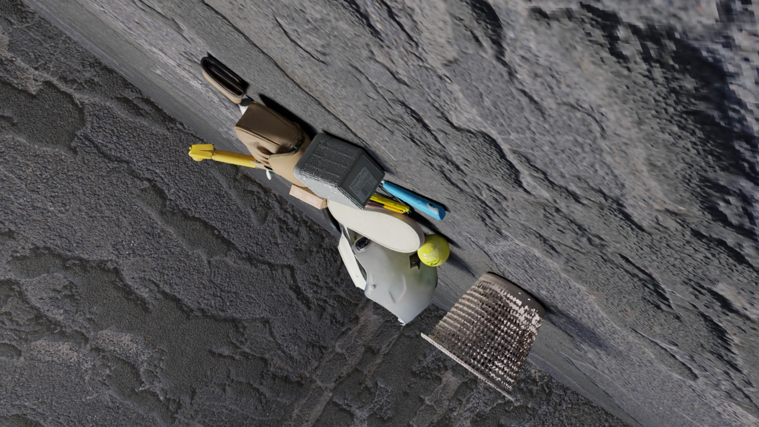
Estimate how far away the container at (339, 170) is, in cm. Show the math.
Edges: (306, 148), (372, 195)
Actual span across the view ~ 13.3 cm
Span in pixels = sqrt((372 - 306)**2 + (195 - 148)**2) = 81 px
Focal length ~ 540 px
Depth = focal length * actual span / span in pixels = 540 * 13.3 / 81 = 88.7 cm
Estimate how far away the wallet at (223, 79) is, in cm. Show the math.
Edges: (201, 59), (245, 96)
Actual span across the view ~ 10.5 cm
Span in pixels = sqrt((245 - 201)**2 + (96 - 59)**2) = 57 px
Depth = focal length * actual span / span in pixels = 540 * 10.5 / 57 = 99.5 cm
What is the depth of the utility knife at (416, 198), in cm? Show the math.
Edges: (381, 184), (445, 215)
Actual span across the view ~ 11.9 cm
Span in pixels = sqrt((445 - 381)**2 + (215 - 184)**2) = 71 px
Depth = focal length * actual span / span in pixels = 540 * 11.9 / 71 = 90.5 cm
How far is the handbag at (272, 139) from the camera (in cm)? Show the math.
Edges: (249, 103), (305, 186)
Actual span across the view ~ 18.8 cm
Span in pixels = sqrt((305 - 249)**2 + (186 - 103)**2) = 100 px
Depth = focal length * actual span / span in pixels = 540 * 18.8 / 100 = 101.5 cm
